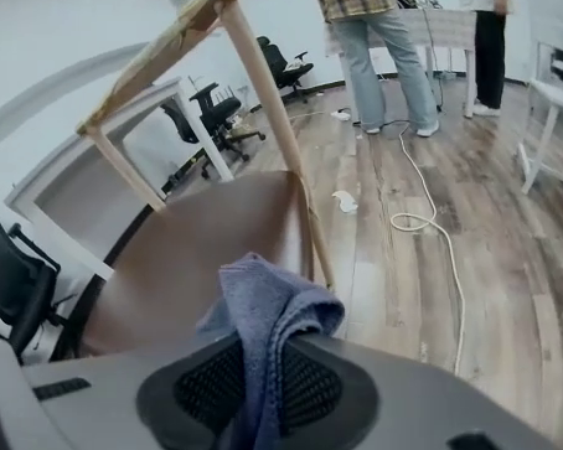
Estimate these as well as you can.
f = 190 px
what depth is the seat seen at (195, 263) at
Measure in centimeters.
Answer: Around 20.6 centimeters.
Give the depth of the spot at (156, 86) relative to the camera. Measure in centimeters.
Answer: Around 69.5 centimeters.
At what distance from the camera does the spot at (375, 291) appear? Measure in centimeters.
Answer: Around 50.3 centimeters.
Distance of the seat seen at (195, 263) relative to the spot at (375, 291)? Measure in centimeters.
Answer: Around 50.3 centimeters.
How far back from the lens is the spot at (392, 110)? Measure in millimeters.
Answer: Around 1339 millimeters.
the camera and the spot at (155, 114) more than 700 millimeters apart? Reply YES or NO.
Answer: YES.
